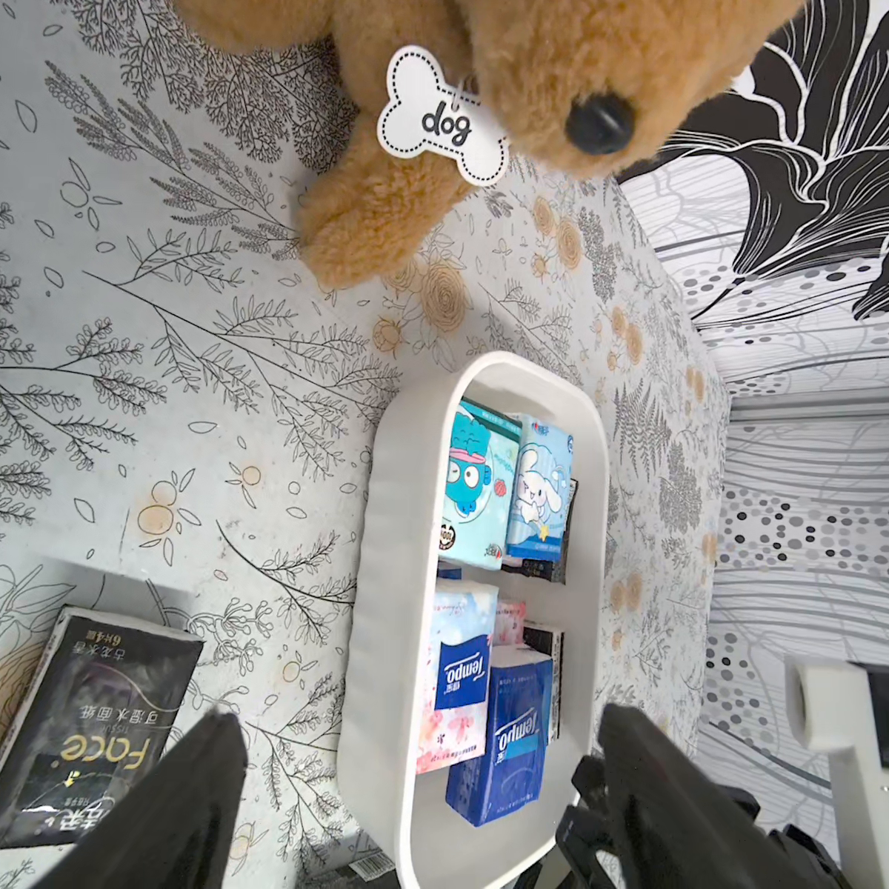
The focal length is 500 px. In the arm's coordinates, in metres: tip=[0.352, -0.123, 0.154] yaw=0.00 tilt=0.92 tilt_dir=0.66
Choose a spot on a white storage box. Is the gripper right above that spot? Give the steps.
White storage box: pixel (445, 853)
Where the gripper would land: (148, 596)
Gap right in the image ≈ 0.116 m
Gap up in the image ≈ -0.125 m
Image right, in the arm's axes = (cos(yaw), sin(yaw)) = (cos(0.00), sin(0.00)) = (1.000, 0.000)
Image up, in the arm's axes = (-sin(yaw), cos(yaw)) = (0.000, 1.000)
Move = gap right * image right + gap up * image up = 0.116 * (1.000, 0.000) + (-0.125) * (0.000, 1.000) = (0.116, -0.125) m
Target = tip + move = (0.352, -0.123) + (0.116, -0.125) = (0.468, -0.248) m
Distance to move = sqrt(0.116^2 + (-0.125)^2) = 0.171 m
Lined up (within 0.02 m)? 0.171 >= 0.02, so no
